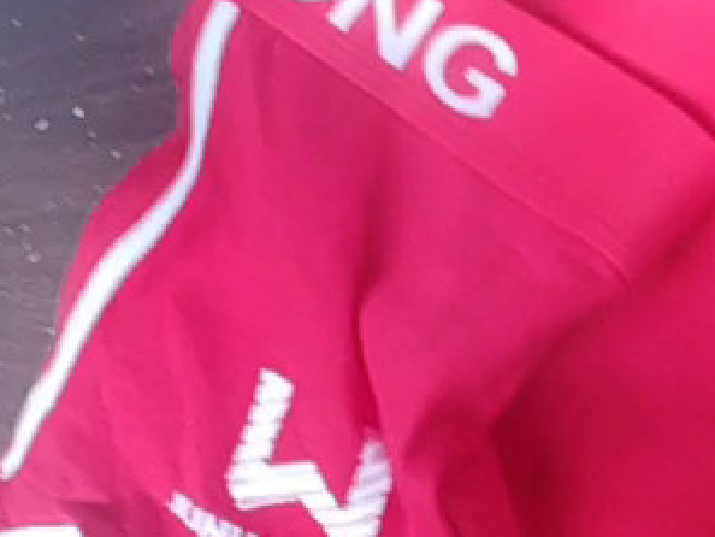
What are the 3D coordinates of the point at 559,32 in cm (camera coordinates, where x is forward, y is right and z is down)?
(17.4, 4.4, -5.3)

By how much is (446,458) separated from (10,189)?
0.193 meters

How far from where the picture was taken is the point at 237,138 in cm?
18.3

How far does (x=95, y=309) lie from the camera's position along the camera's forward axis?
0.640ft

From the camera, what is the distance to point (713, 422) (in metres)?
0.148

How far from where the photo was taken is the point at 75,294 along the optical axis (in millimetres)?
201

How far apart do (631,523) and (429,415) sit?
1.81 inches

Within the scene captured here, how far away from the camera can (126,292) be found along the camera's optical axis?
0.192m

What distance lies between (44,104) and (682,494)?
237 millimetres

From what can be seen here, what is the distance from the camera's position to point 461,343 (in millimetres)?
157

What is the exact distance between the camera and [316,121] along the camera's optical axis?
0.581 feet

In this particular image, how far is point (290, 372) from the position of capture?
175 mm

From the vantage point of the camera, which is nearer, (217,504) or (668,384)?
(668,384)

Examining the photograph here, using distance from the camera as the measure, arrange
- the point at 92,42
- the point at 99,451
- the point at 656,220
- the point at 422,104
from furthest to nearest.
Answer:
the point at 92,42
the point at 99,451
the point at 422,104
the point at 656,220

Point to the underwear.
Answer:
(436,350)

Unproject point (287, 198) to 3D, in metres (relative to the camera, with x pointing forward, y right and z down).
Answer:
(0.177, -0.015, -0.015)

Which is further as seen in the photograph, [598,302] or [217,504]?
[217,504]

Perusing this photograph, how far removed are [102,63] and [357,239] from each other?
13.9 cm
